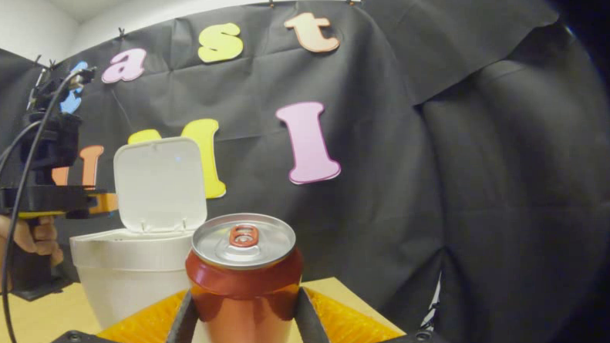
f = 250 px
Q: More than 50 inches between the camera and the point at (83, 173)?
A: no
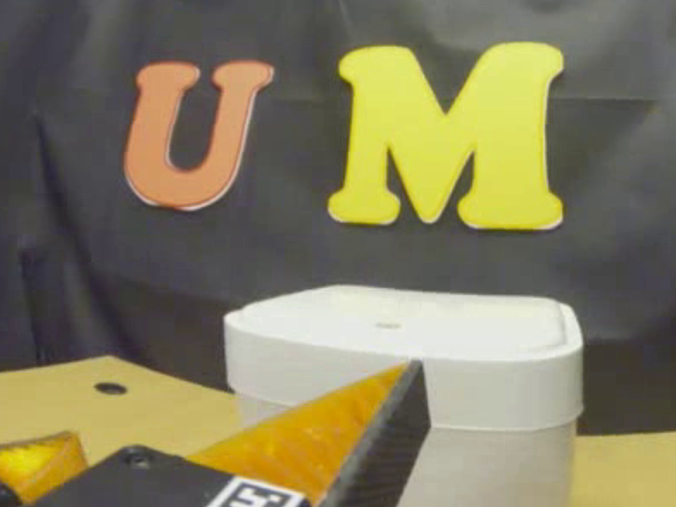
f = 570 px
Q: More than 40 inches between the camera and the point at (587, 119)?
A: no
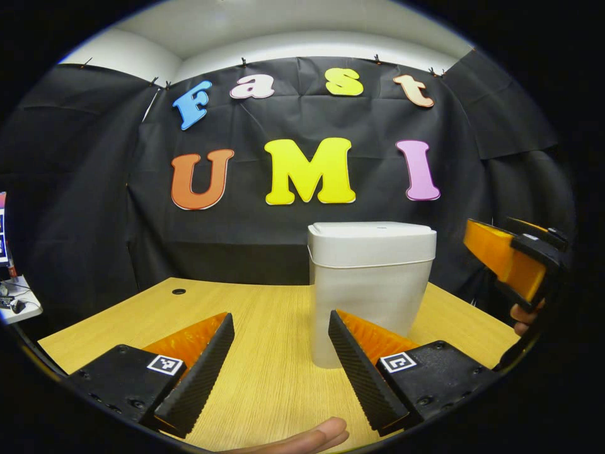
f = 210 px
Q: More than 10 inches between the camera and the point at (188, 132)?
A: yes
